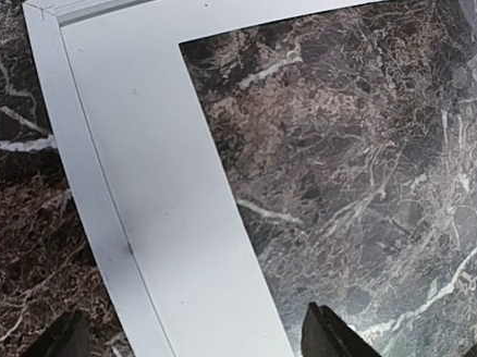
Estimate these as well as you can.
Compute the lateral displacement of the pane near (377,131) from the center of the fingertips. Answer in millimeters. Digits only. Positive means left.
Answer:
-105
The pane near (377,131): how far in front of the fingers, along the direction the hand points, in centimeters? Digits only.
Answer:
11.7
